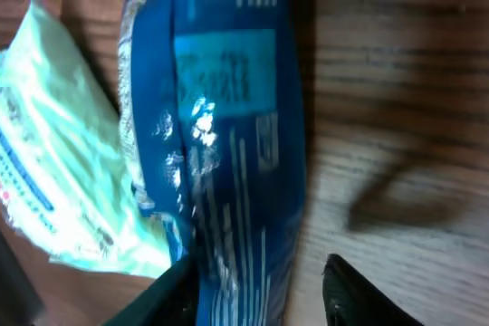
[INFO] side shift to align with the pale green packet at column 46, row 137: 0.082 m to the left
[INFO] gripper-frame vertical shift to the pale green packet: 0.033 m up
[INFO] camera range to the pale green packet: 0.112 m
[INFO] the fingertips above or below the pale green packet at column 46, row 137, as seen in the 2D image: below
